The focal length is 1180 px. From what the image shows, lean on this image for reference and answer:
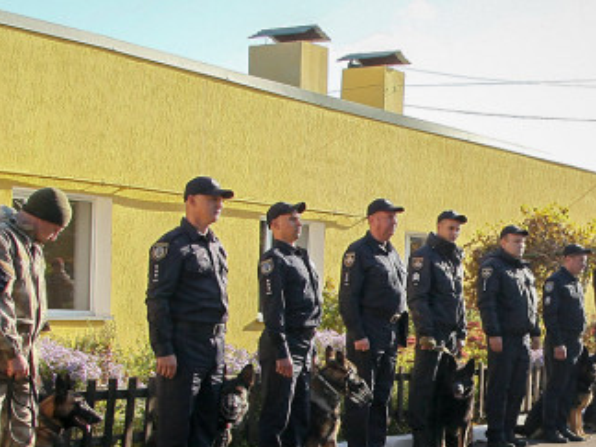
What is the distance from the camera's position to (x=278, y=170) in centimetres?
1630

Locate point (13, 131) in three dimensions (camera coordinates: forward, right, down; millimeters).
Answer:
(12576, -3019, -972)

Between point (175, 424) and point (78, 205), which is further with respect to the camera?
point (78, 205)

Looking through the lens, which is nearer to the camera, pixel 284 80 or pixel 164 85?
pixel 164 85

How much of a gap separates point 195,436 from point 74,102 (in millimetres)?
6372

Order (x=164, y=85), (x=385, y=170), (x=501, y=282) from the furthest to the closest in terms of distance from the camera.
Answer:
(x=385, y=170) → (x=164, y=85) → (x=501, y=282)

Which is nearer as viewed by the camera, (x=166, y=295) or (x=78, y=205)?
(x=166, y=295)

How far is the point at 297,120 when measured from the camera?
16.7m

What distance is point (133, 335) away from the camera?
13.8 m

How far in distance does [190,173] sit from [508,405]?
506 cm

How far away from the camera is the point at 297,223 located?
8.77 m

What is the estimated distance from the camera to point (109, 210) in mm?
13680

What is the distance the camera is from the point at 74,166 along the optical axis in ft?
43.5

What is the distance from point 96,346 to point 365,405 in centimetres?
430

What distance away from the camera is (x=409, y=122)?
1936cm

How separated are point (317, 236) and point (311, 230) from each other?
0.11m

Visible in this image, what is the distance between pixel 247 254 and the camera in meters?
15.6

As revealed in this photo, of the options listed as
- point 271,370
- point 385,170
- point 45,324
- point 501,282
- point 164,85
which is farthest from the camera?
point 385,170

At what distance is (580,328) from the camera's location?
12907 millimetres

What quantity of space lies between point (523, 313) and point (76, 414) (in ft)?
20.4

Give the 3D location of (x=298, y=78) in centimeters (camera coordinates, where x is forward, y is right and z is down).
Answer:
(2080, 2, -253)

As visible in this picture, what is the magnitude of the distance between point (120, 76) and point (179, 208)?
1772 millimetres

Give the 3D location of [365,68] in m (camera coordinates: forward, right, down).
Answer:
(22.92, 1.30, -2.97)
